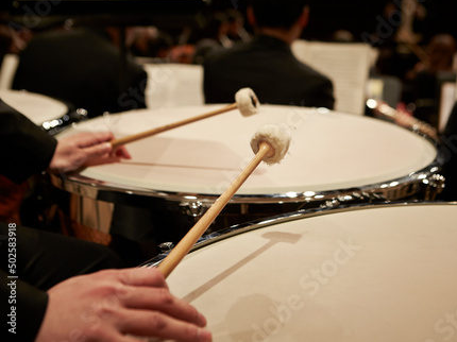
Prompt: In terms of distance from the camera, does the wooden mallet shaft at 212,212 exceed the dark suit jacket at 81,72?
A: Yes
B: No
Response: B

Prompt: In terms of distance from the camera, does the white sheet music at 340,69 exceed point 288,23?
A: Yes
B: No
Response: A

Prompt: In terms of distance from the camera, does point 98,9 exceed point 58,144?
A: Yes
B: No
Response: A

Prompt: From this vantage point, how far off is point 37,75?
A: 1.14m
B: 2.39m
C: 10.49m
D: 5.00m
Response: B

